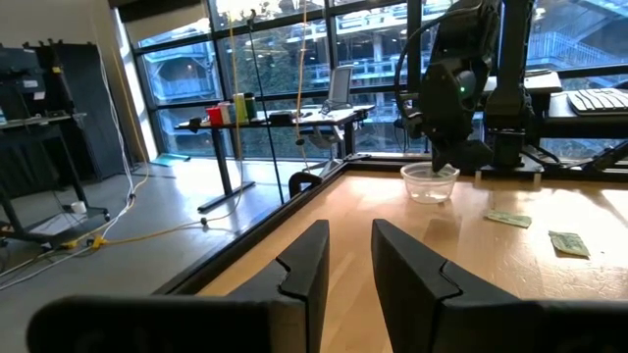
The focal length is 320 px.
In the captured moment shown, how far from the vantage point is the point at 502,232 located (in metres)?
0.464

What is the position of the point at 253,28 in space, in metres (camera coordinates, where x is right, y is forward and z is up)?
(-0.697, 3.478, 1.661)

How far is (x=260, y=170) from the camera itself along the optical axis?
3744 millimetres

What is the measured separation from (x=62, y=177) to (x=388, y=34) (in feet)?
12.147

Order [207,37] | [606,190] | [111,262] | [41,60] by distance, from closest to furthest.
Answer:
[606,190] → [111,262] → [41,60] → [207,37]

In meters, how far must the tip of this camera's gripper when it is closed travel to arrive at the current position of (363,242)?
0.382

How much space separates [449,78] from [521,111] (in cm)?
26.7

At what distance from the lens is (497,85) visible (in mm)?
586

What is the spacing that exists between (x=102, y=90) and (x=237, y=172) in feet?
6.576

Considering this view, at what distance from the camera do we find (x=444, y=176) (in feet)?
2.032

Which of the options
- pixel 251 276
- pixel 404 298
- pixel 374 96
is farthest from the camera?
pixel 374 96

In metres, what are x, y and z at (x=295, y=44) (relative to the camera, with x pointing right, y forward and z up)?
(-0.225, 3.369, 1.438)

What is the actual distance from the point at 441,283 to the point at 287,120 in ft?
7.497

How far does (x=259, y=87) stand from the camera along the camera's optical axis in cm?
357.6

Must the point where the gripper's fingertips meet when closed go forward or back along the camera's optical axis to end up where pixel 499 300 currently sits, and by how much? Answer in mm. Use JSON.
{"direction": "back", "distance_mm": 53}

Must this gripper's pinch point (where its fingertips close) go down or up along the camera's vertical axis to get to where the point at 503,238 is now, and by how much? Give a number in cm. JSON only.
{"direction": "down", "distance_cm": 6.5}

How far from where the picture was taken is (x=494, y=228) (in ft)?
1.570

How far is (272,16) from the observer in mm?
3381

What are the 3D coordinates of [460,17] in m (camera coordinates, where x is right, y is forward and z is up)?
(0.208, 0.455, 0.235)

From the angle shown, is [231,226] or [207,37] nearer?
[231,226]

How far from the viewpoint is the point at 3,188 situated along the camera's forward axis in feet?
8.293

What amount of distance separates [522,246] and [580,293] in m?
0.099

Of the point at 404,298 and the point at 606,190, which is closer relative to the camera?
the point at 404,298

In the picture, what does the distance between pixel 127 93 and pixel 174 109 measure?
60.8 centimetres

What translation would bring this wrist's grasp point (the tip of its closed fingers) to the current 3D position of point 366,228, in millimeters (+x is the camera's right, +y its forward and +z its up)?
(71, 410, -62)

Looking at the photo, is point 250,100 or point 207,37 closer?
point 250,100

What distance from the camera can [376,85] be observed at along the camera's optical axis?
10.632ft
